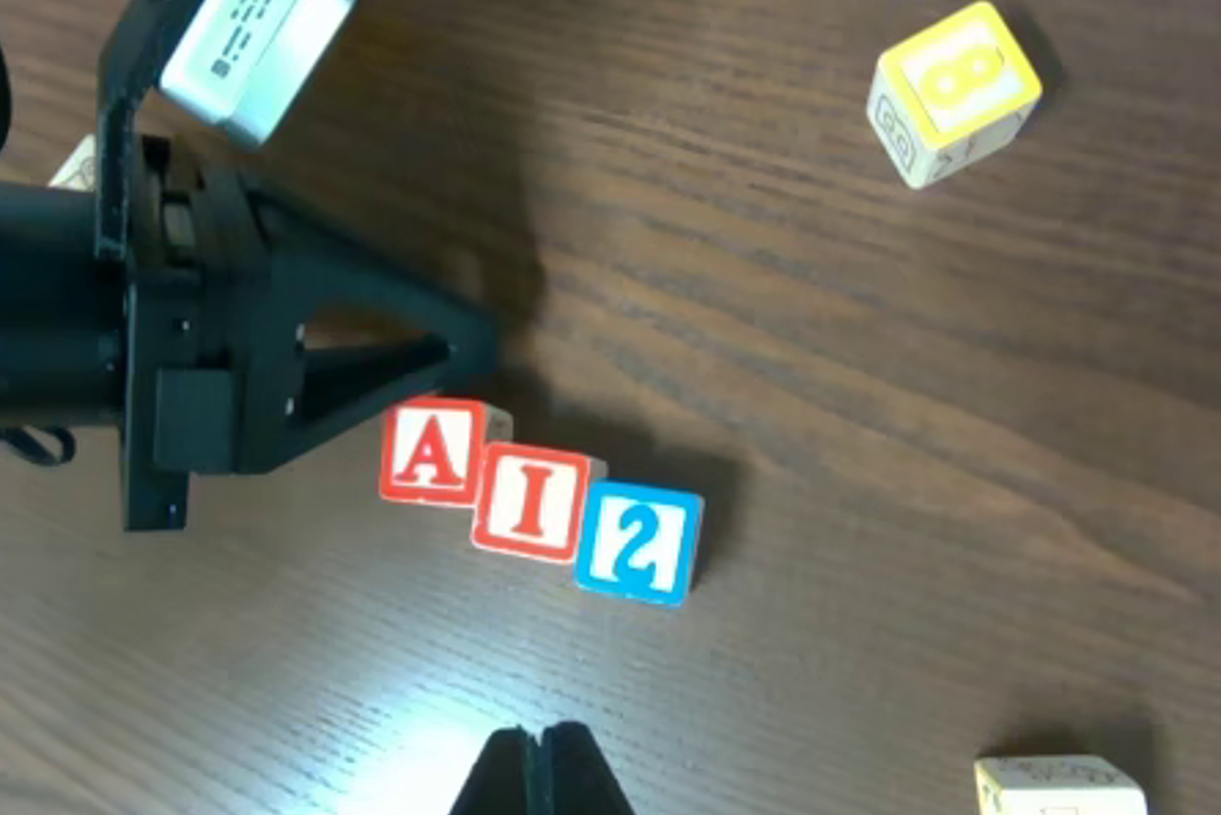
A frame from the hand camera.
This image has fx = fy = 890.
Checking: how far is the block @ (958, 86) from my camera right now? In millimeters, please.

223

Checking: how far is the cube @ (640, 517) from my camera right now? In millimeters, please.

236

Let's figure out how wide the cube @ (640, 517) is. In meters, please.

0.030

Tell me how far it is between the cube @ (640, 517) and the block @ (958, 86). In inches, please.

5.3

